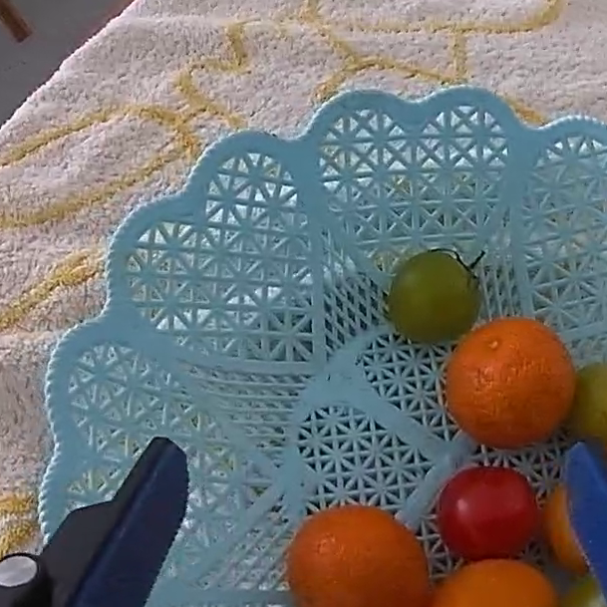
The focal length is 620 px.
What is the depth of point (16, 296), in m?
0.209
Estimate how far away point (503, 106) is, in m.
0.196
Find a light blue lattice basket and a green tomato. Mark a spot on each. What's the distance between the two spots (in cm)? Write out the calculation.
Light blue lattice basket: at (218, 273), depth ≈ 18.5 cm
Green tomato: at (432, 295), depth ≈ 18.9 cm
Difference across the image ≈ 6.6 cm
Depth difference = 18.9 - 18.5 = 0.4 cm
Total distance = √(difference across the image² + depth difference²) = √(6.6² + 0.4²) = 6.6 cm
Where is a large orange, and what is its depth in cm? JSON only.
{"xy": [509, 381], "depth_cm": 16.3}
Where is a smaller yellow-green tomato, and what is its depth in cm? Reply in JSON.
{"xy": [604, 400], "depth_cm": 16.9}
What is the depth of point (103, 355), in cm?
15.1
